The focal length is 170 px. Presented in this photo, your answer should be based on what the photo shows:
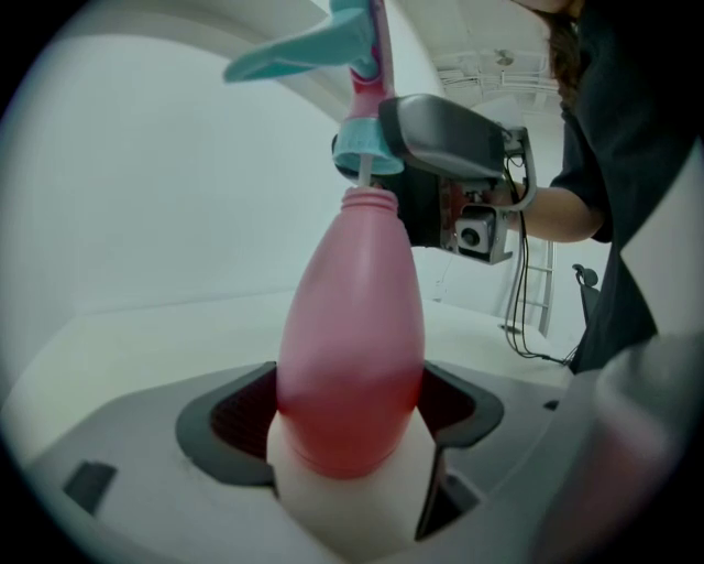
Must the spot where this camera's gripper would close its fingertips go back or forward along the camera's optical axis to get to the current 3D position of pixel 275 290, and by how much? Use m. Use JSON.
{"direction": "forward", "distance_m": 0.300}

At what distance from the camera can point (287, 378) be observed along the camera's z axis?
0.08 metres

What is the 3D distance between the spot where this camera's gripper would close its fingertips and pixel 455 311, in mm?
411

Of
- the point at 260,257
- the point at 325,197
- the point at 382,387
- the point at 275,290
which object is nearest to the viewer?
the point at 382,387

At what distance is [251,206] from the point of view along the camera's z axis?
31.4cm

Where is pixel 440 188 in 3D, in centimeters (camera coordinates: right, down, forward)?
(8.0, -8.4, 12.7)

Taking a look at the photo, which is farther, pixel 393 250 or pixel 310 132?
pixel 310 132

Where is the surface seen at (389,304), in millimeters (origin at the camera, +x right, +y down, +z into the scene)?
(17, 10, 74)

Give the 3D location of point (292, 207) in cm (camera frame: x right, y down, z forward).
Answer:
(-15.3, -19.2, 39.3)

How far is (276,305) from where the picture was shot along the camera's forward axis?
32.7 centimetres

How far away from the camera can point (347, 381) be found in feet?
0.22

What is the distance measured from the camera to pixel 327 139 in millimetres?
410

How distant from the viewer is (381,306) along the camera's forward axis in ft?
0.24

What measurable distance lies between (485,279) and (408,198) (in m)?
1.52

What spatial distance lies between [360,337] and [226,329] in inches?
9.31

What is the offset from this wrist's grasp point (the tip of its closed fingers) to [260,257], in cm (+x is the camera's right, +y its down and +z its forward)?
(-22.3, -11.2, 25.0)

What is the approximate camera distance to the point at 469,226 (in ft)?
0.39

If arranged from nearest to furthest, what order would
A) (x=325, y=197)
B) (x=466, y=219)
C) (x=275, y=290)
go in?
(x=466, y=219) → (x=275, y=290) → (x=325, y=197)

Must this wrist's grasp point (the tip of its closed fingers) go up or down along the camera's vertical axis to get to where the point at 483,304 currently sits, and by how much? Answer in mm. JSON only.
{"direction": "down", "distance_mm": 143}

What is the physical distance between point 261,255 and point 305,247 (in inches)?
5.15

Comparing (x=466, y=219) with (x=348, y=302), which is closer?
(x=348, y=302)

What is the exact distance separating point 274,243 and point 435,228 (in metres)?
0.36

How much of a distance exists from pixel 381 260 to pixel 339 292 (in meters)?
0.02

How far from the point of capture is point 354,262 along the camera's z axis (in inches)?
2.96

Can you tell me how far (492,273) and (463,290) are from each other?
29.6cm

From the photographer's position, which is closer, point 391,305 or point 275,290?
point 391,305

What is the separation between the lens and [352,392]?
0.220ft
